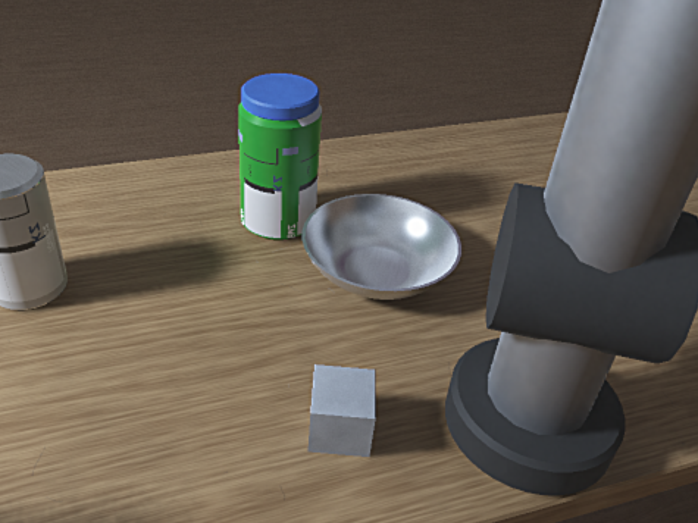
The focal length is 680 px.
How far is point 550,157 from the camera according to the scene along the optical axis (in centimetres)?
85.0

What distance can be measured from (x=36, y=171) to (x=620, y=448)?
0.493m

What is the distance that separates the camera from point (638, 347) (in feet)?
1.325

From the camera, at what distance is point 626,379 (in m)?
0.573

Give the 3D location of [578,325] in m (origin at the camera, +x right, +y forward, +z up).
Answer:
(0.131, 0.400, -0.036)

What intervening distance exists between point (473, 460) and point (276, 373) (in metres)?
0.163

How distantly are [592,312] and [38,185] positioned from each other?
1.348ft

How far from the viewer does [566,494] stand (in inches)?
18.88

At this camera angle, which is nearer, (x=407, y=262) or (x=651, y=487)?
(x=651, y=487)

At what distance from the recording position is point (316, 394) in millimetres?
475

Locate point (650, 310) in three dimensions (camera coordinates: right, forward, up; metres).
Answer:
(0.165, 0.387, -0.027)

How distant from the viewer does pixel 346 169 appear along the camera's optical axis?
2.601ft

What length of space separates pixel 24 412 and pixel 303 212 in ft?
0.998

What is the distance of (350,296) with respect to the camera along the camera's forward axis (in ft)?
2.044

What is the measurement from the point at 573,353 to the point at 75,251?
45.6 cm

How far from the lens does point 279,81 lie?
24.49 inches

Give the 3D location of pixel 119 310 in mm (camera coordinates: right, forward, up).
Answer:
(-200, 583, -43)

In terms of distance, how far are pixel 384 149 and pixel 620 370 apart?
0.388m

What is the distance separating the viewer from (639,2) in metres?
0.308
